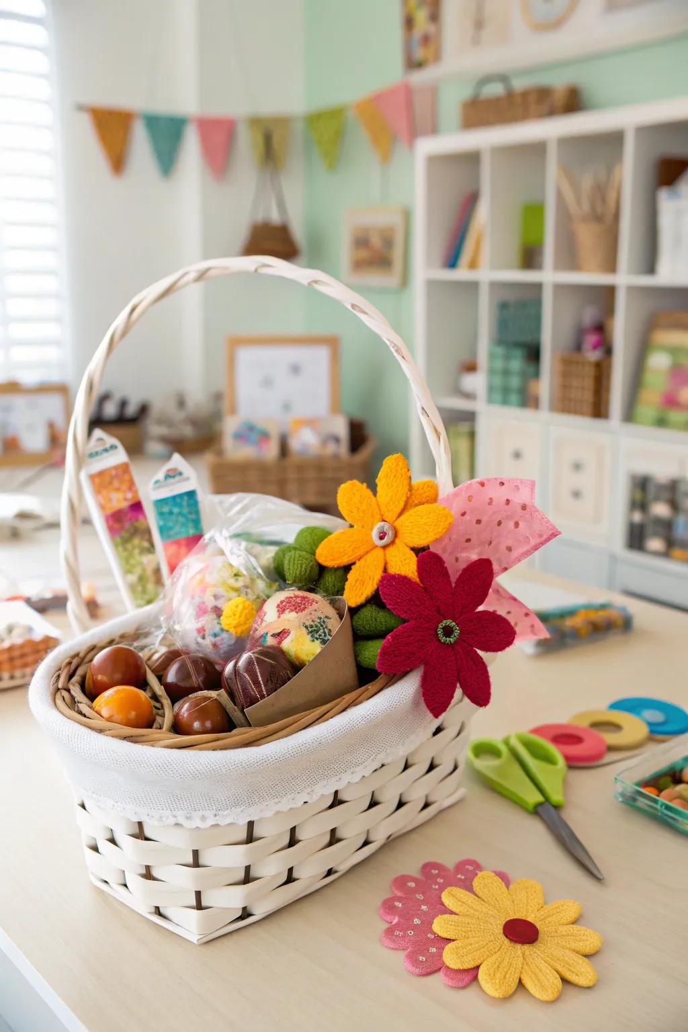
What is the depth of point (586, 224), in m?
2.49
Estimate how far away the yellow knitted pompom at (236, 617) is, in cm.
86.6
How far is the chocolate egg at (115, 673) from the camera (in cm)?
80.7
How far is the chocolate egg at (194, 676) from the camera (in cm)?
82.1
